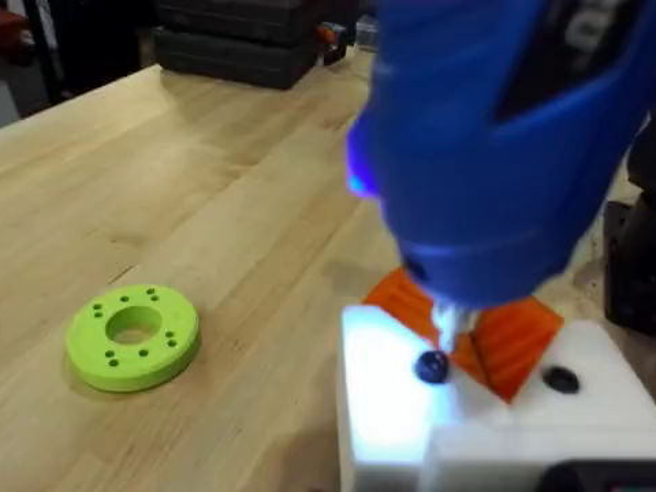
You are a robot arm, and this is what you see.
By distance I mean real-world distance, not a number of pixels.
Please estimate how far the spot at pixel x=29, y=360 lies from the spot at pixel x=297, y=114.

It comes to 484 millimetres.

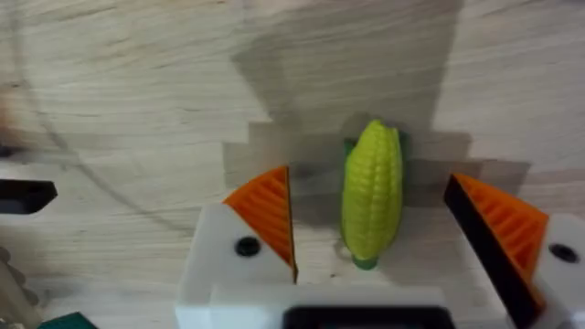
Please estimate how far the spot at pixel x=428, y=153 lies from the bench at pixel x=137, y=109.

It comes to 168 millimetres.

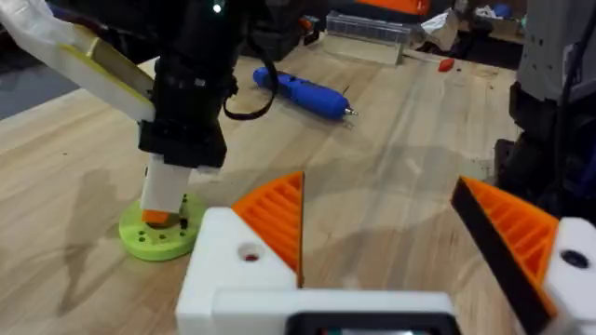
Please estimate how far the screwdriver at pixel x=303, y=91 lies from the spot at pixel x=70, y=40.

It comes to 385 millimetres.

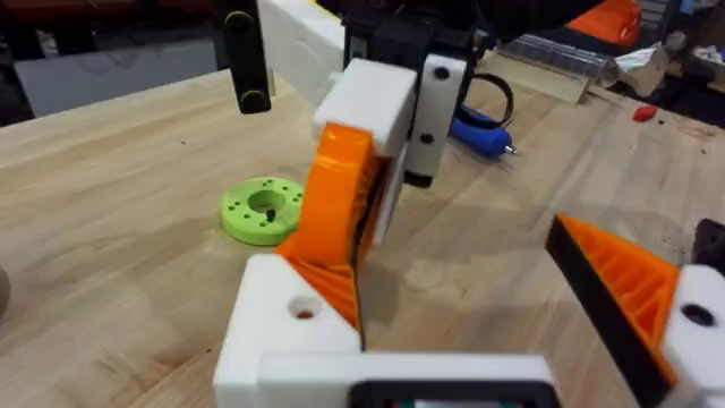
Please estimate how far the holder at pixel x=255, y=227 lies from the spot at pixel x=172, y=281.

It comes to 82 millimetres.

